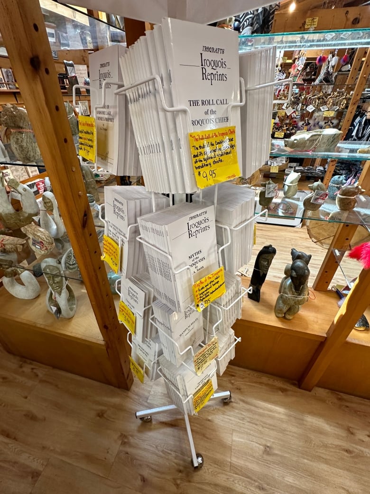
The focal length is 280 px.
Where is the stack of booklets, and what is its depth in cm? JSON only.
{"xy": [182, 84], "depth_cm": 38.7}
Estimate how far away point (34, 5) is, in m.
0.438
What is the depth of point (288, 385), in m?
0.961
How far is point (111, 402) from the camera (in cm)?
93.1
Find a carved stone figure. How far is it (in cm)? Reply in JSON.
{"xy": [58, 290], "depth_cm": 84.1}
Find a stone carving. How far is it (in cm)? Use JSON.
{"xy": [293, 286], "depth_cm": 83.1}
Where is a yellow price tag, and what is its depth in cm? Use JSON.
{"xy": [214, 156], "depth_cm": 41.9}
